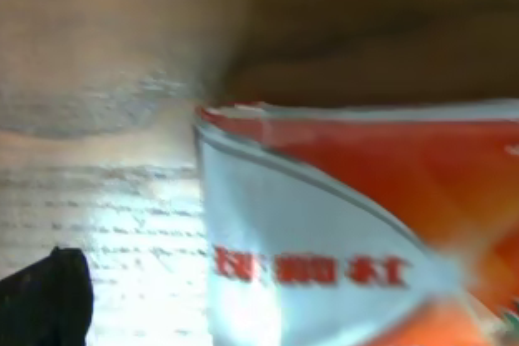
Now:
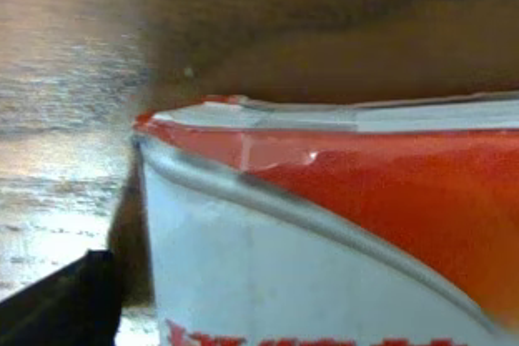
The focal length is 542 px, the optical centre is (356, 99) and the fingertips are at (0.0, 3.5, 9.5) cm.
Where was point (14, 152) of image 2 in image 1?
[76, 147]
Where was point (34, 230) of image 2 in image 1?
[88, 205]
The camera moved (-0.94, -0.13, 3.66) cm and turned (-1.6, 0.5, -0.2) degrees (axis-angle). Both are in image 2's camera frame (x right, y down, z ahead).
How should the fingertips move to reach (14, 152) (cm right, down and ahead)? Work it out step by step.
Match in image 1: (76, 147)
Lens distortion: small
Corrected for the turn = (76, 147) rotated by (1.6, -0.5, 0.2) degrees = (70, 131)
Disparity in x = 70 - 14 = 56 px
Pixels from centre = 70 - 356 = -286 px
Depth = (focal length * move right - pixels from centre * move ahead) / disparity = (542 * (-0.94) - (-286) * 3.66) / 56 = (-509.48 - (-1046.76)) / 56 = 537.28 / 56 = 9.6 cm
Right of the camera = (x - centre x) * depth / focal length = (14 - 356) * 9.6 / 542 = -6.1 cm
Down from the camera = (y - centre y) * depth / focal length = (152 - 99) * 9.6 / 542 = 0.9 cm
From the fingertips = (right, down, depth) - fingertips = (-6.1, 0.9, 9.6) - (0.0, 3.5, 9.5) = (-6.1, -2.6, 0.1) cm
Between the fingers? no
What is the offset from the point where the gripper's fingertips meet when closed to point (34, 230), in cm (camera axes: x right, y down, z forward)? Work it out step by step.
Match in image 1: (88, 205)
Lens distortion: small
Corrected for the turn = (88, 205) rotated by (1.6, -0.5, 0.2) degrees = (83, 189)
Disparity in x = 83 - 34 = 49 px
Pixels from centre = 83 - 356 = -273 px
Depth = (focal length * move right - pixels from centre * move ahead) / disparity = (542 * (-0.94) - (-273) * 3.66) / 49 = (-509.48 - (-999.18)) / 49 = 489.7 / 49 = 10.0 cm
Right of the camera = (x - centre x) * depth / focal length = (34 - 356) * 10.0 / 542 = -5.9 cm
Down from the camera = (y - centre y) * depth / focal length = (230 - 99) * 10.0 / 542 = 2.4 cm
From the fingertips = (right, down, depth) - fingertips = (-5.9, 2.4, 10.0) - (0.0, 3.5, 9.5) = (-5.9, -1.1, 0.5) cm
Between the fingers? no
